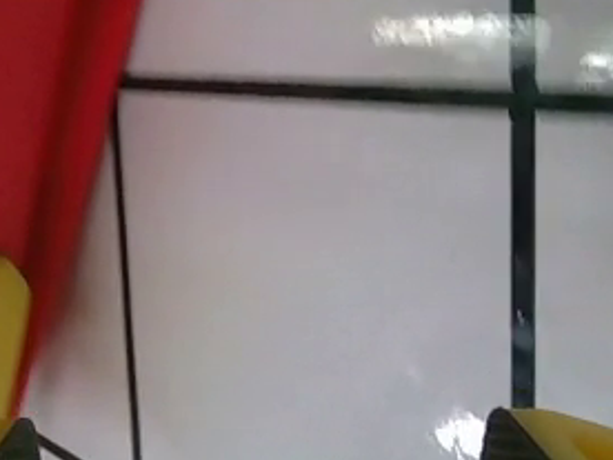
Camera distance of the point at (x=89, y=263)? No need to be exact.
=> 0.21 m
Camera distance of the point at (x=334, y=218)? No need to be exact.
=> 0.15 m
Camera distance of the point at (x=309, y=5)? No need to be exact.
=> 0.15 m
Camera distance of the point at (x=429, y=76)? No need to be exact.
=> 0.13 m
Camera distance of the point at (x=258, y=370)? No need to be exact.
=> 0.17 m
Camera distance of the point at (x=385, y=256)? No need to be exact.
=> 0.15 m
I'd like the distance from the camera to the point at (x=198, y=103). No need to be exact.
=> 0.17 m
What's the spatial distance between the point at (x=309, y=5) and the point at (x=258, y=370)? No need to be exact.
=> 0.07 m
